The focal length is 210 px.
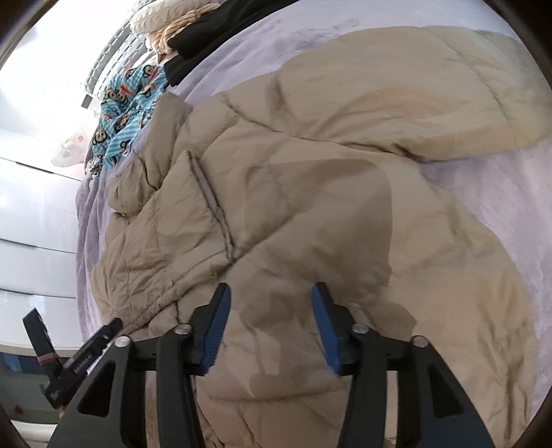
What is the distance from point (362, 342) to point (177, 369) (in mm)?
66

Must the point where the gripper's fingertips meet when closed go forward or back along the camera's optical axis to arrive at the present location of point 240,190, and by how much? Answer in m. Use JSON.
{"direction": "forward", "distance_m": 0.052}

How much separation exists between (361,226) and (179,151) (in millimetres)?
224

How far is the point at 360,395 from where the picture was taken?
46mm

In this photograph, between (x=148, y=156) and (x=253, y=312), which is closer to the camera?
(x=253, y=312)

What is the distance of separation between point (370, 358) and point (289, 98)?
0.622ft

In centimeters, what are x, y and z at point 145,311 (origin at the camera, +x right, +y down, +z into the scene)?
(-16.5, 10.0, 23.2)

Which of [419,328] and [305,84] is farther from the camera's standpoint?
[305,84]

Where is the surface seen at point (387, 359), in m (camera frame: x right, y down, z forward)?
(0.045, 0.048, 0.063)

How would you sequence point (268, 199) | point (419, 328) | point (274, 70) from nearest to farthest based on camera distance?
point (419, 328), point (268, 199), point (274, 70)

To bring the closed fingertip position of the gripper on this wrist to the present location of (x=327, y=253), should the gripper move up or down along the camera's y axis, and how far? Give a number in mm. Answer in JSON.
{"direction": "up", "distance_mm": 25}

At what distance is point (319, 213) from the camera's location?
13.7 centimetres

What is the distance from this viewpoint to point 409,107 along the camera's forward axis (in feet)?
0.340

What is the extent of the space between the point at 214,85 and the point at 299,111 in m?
0.208

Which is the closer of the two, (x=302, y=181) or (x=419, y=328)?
(x=419, y=328)

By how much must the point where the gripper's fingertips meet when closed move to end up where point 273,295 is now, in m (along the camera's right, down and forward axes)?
(0.001, 0.006, 0.018)

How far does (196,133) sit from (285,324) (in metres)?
0.218

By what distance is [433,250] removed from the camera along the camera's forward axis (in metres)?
0.095

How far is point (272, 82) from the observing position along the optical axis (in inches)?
7.02

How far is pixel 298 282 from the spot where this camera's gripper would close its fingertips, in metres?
0.020

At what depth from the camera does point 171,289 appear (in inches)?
8.27

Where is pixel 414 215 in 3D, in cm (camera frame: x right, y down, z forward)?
(8.3, -1.1, 10.3)

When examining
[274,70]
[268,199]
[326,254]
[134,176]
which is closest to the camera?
[326,254]

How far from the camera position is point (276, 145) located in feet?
0.545

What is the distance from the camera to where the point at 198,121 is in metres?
0.217

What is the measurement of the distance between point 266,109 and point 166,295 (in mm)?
220

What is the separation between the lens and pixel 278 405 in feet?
0.373
